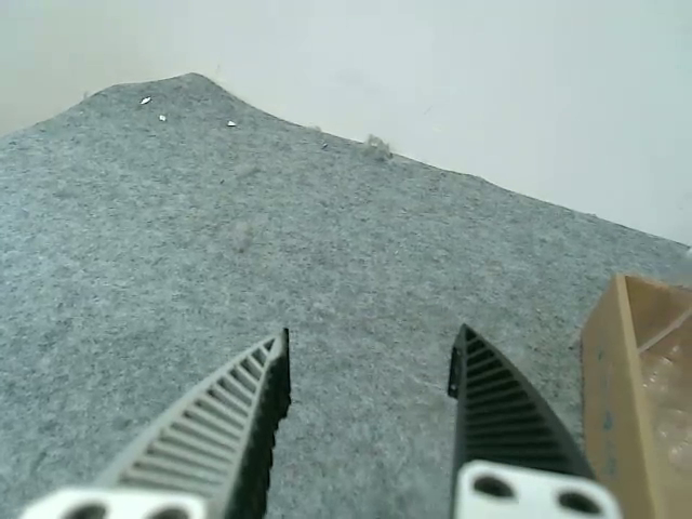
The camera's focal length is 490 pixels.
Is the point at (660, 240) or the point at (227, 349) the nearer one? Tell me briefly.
Closer: the point at (227, 349)
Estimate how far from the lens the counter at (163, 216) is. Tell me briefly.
Somewhere near 0.323 m.
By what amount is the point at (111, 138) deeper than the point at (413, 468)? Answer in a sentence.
It's 0.178 m farther away.
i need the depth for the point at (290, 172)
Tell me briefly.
Approximately 0.377 m.
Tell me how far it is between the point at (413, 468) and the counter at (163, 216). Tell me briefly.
About 0.221 m.
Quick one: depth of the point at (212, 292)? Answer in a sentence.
The point at (212, 292) sits about 0.276 m away.
